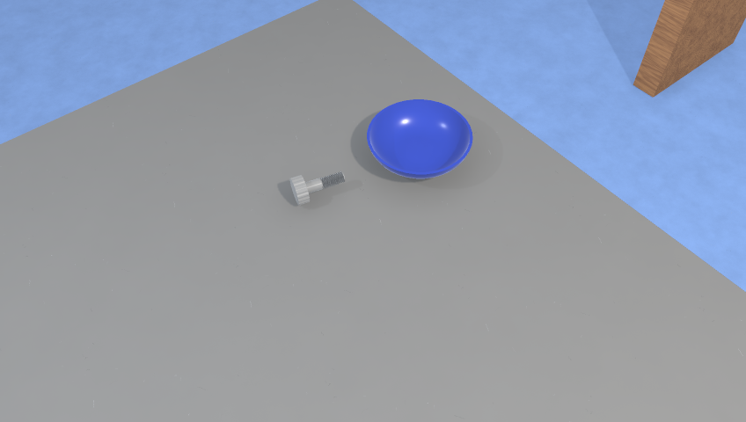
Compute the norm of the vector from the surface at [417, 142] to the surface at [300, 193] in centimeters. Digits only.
14.8
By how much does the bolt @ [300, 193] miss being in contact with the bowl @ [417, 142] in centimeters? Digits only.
3.6
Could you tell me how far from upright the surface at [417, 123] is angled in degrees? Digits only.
54
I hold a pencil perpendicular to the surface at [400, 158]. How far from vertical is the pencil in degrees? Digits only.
0
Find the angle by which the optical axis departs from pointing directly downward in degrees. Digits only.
39
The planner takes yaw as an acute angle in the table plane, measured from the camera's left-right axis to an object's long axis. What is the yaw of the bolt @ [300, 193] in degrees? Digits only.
22
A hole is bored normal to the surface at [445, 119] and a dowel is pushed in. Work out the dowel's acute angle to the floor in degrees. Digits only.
35
